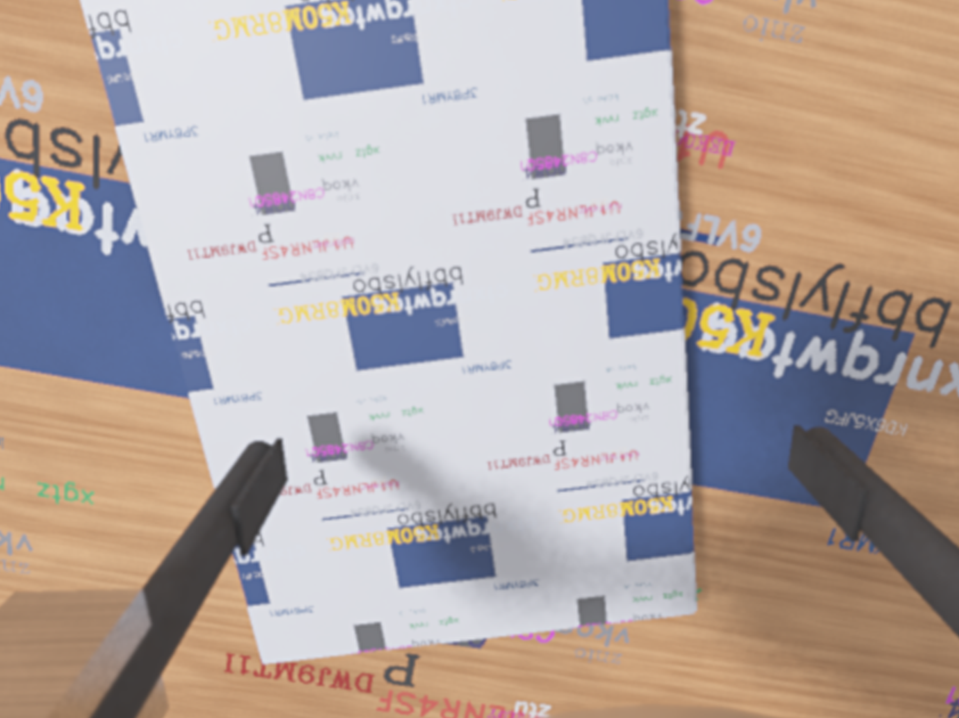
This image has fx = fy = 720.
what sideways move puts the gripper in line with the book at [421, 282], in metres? Left 0.03m
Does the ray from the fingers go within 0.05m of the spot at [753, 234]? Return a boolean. False
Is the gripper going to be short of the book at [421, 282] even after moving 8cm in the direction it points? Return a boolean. False
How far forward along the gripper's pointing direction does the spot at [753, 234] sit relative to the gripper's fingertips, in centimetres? 5cm
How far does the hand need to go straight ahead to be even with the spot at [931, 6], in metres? 0.05m
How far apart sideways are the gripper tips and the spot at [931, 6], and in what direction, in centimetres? Right 9cm
